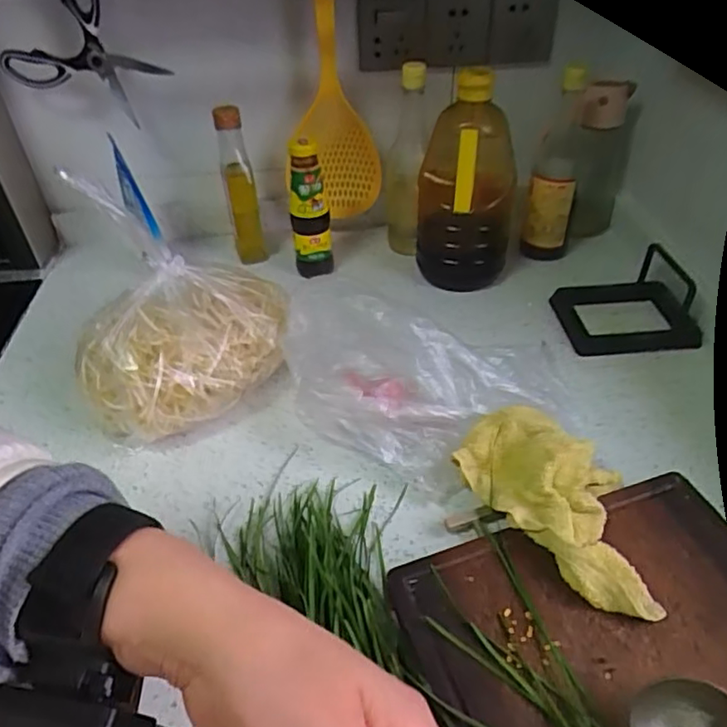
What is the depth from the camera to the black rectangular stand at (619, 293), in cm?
77.2
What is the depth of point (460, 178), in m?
0.75
